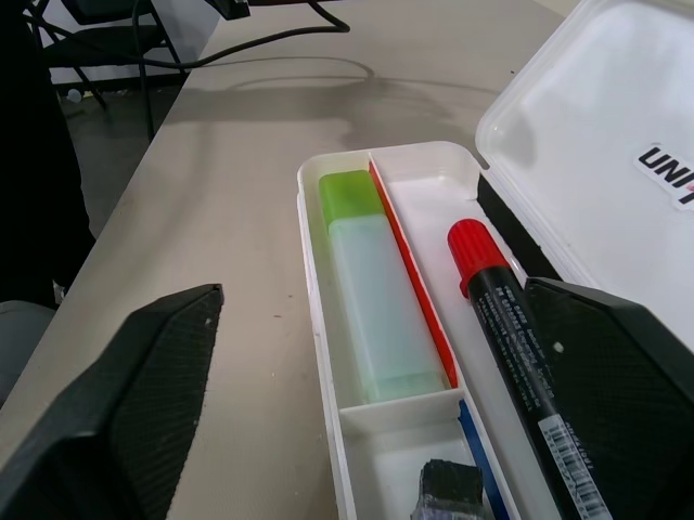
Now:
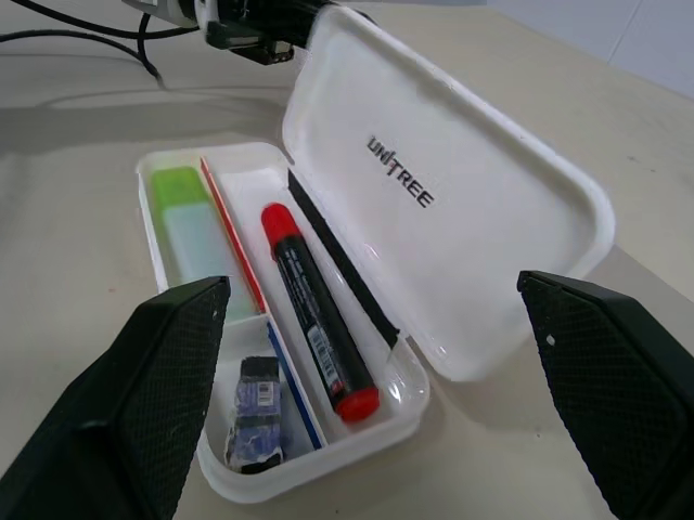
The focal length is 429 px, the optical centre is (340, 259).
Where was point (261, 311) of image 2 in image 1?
[452, 383]
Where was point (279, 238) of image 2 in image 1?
[476, 270]
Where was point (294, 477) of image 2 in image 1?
out of view
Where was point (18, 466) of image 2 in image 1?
on the gripper
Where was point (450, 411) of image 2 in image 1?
out of view
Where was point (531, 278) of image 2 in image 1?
on the gripper
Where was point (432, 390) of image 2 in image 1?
out of view
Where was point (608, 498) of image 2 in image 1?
on the gripper
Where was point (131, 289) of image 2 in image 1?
[286, 322]
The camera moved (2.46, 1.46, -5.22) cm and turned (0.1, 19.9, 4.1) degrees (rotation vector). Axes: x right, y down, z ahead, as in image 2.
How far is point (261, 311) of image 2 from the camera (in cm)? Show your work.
Same point in image 1: (452, 383)
Lens distortion: small
Without the rotation = (452, 383) rotated by (-0.1, -19.9, -4.1) degrees = (309, 377)
Disparity in y = 377 − 311 = 66 px
Pixels from centre = 377 − 259 = 118 px
Depth = (focal length × move down − pixels from centre × move ahead) / disparity = (429 × 1.46 − 118 × (-5.22)) / 66 = (626.34 − (-615.96)) / 66 = 1242.3 / 66 = 18.8 cm
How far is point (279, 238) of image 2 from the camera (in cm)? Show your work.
Same point in image 1: (476, 270)
Lens distortion: small
Without the rotation = (476, 270) rotated by (-0.1, -19.9, -4.1) degrees = (323, 266)
Disparity in x = 323 − 279 = 44 px
Pixels from centre = 323 − 340 = -17 px
Depth = (focal length × move right − pixels from centre × move ahead) / disparity = (429 × 2.46 − (-17) × (-5.22)) / 44 = (1055.34 − 88.74) / 44 = 966.6 / 44 = 22.0 cm
